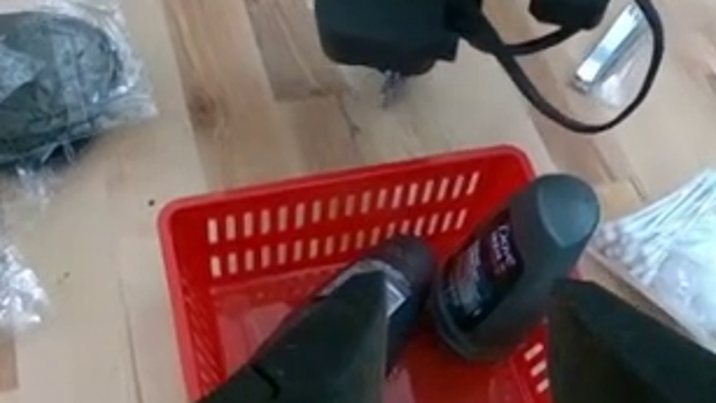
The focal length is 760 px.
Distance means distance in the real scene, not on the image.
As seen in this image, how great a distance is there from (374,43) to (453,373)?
14.5cm

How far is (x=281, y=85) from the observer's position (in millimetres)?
395

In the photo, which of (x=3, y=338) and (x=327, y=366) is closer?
(x=327, y=366)

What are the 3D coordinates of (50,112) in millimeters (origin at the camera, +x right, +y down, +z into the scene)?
(-136, -39, 340)

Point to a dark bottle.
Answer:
(516, 255)

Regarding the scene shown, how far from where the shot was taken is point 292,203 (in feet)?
0.993

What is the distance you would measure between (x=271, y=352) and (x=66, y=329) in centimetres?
26.3

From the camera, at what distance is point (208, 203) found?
0.287 meters

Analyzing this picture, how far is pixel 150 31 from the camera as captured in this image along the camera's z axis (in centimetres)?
40.1

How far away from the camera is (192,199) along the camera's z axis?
0.286 m

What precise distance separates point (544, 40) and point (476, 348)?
5.29 inches

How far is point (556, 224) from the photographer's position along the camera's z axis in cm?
24.0

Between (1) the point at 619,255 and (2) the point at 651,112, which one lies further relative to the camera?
(2) the point at 651,112

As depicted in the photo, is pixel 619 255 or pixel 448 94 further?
pixel 448 94

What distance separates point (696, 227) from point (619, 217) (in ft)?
0.130

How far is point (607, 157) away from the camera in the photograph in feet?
1.310

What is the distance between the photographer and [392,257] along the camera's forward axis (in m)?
0.324

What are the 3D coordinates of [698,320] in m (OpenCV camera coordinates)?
(0.151, 0.053, 0.330)
